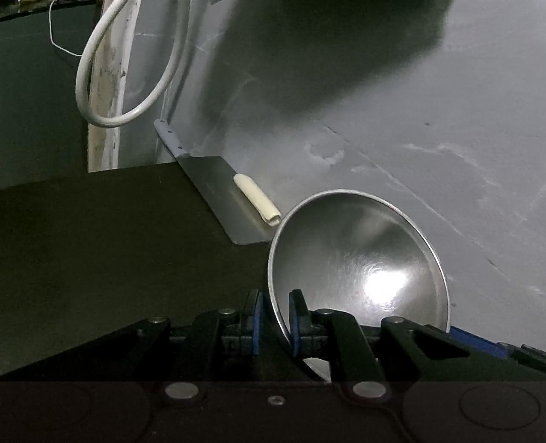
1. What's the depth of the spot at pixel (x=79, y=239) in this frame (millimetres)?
274
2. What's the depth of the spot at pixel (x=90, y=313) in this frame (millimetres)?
224
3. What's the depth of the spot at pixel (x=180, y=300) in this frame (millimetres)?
268
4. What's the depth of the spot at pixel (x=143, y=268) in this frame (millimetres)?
280
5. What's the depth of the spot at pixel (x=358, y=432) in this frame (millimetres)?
46
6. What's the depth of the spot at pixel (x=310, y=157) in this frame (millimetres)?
344
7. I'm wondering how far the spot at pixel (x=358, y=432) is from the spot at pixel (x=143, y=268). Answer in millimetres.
271
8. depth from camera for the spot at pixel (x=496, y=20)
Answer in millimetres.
166
